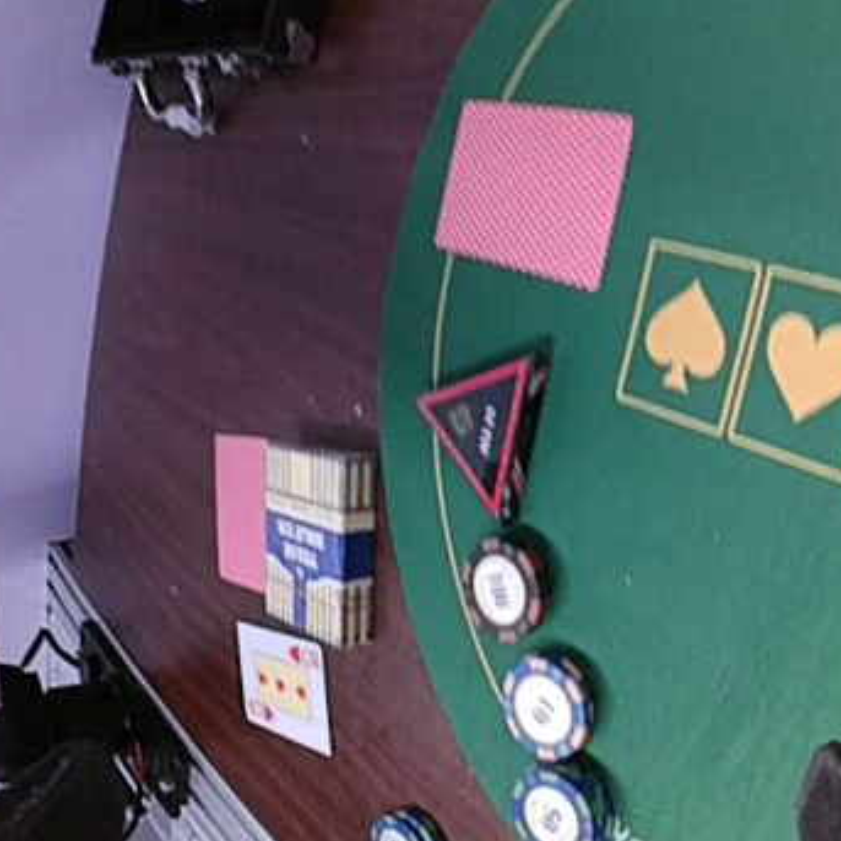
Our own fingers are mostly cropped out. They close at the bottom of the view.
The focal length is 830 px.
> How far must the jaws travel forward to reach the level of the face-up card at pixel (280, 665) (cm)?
27.4 centimetres
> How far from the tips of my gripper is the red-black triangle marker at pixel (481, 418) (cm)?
22.8 centimetres
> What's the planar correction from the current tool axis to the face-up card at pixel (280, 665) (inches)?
left: 3.8 inches; down: 9.7 inches
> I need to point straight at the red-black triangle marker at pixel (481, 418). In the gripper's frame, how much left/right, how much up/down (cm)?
right: 1.0 centimetres; down: 5.9 centimetres
